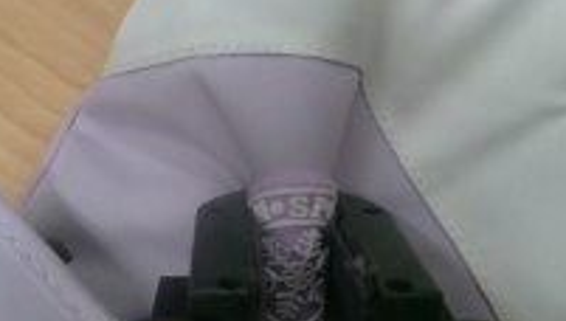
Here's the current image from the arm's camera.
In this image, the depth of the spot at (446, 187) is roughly 0.131 m.
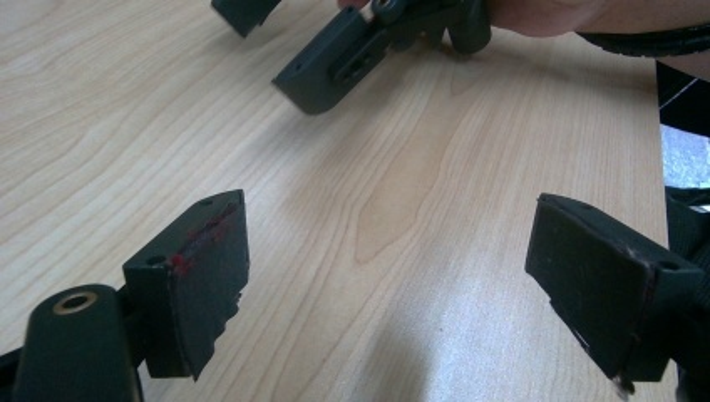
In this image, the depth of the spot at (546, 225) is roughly 0.092 m.
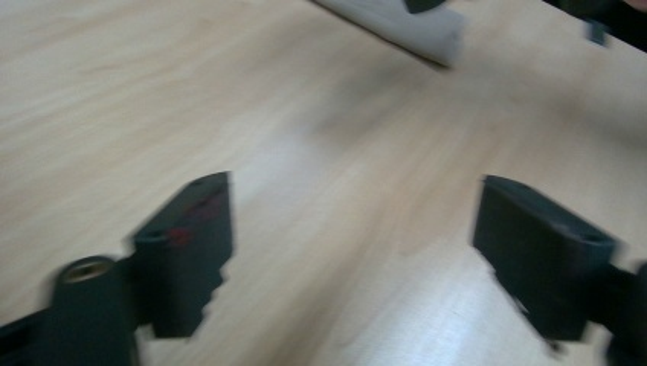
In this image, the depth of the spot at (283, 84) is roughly 0.234 m.
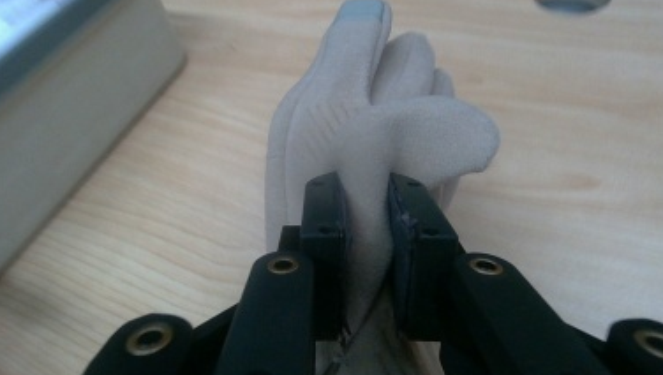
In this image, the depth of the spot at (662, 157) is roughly 0.198 m.
